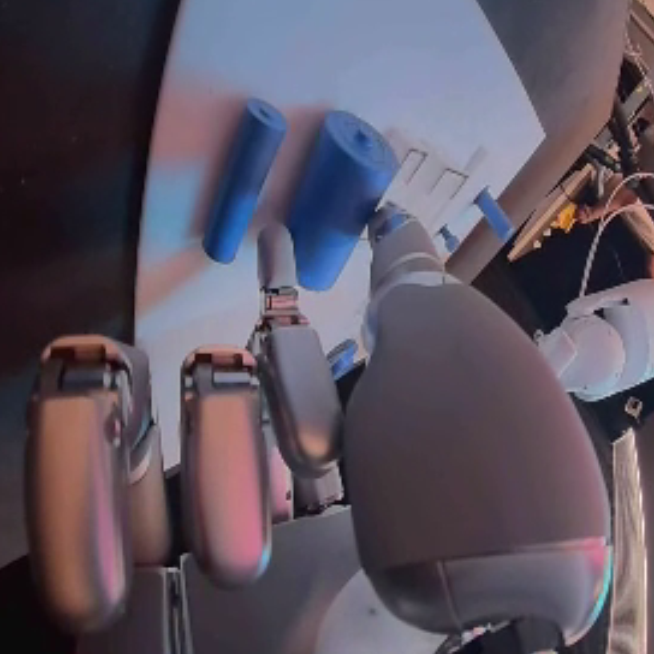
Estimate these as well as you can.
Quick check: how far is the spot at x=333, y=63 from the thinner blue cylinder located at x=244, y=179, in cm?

4.5 cm or so.

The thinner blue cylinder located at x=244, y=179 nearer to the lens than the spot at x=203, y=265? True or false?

True

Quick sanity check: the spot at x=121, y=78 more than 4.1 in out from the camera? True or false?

False

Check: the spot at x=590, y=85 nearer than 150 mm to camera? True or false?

False

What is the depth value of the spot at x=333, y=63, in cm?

The camera is 9.7 cm from the spot at x=333, y=63.

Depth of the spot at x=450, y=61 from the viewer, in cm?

Depth: 12.5 cm.

